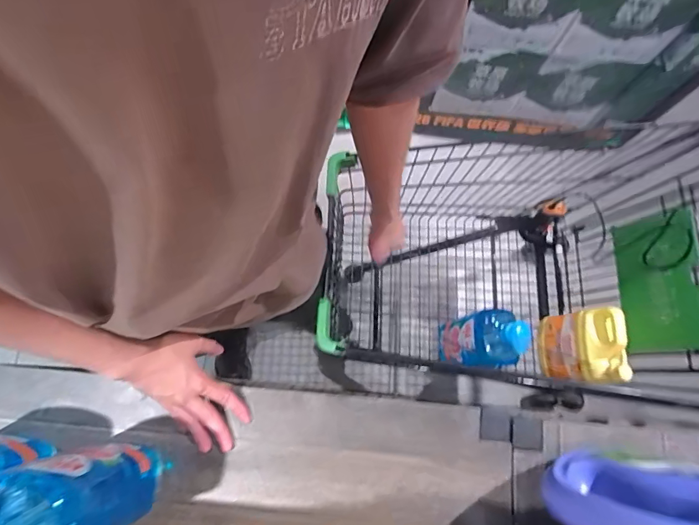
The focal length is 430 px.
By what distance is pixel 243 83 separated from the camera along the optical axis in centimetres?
25.0

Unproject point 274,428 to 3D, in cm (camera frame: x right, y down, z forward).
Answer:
(-9.7, 21.4, 55.3)

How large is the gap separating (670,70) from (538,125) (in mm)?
366

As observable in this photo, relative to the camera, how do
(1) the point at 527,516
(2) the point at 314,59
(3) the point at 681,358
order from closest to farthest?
(2) the point at 314,59 → (1) the point at 527,516 → (3) the point at 681,358

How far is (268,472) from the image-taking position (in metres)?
0.540

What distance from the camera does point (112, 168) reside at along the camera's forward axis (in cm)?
24.3

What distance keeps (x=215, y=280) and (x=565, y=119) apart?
54.16 inches

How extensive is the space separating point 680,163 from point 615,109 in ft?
1.715

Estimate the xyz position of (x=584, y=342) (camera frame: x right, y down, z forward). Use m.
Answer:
(0.460, 0.158, 0.856)

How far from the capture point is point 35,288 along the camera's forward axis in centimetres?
29.8

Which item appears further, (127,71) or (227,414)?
(227,414)

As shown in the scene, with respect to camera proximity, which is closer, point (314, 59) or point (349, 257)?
point (314, 59)

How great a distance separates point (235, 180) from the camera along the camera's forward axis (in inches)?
12.34

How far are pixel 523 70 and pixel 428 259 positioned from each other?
2.155ft

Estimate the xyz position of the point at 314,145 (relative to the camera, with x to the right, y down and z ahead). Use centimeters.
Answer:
(-2.7, -9.1, 33.4)

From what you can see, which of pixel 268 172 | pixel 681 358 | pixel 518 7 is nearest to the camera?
pixel 268 172

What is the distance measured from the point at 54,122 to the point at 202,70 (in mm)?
77

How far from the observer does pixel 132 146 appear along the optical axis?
0.239 metres

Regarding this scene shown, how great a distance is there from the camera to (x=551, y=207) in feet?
3.045

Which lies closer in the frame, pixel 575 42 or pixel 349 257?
pixel 349 257

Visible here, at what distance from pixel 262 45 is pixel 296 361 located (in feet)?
3.960

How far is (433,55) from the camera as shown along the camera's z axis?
0.375 meters

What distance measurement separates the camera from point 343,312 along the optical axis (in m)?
0.945
